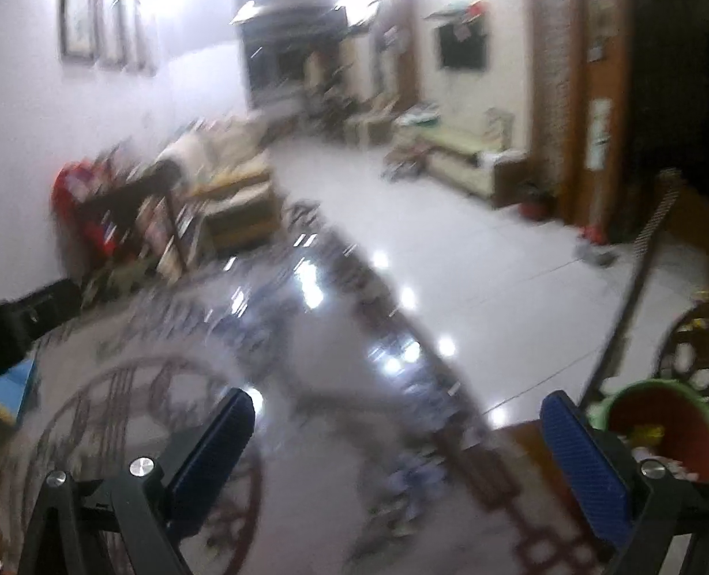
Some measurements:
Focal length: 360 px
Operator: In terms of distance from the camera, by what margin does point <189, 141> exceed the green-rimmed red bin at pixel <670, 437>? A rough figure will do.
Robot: 8 ft
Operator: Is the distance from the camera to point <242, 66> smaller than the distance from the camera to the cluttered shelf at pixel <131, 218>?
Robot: no
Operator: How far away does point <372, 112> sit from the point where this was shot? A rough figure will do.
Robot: 15 ft
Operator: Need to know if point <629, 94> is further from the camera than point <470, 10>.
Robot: no
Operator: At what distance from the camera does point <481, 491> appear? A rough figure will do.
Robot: 1 ft
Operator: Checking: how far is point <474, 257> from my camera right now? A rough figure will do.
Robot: 7 ft
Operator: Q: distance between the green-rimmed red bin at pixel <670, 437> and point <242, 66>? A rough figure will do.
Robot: 14 ft
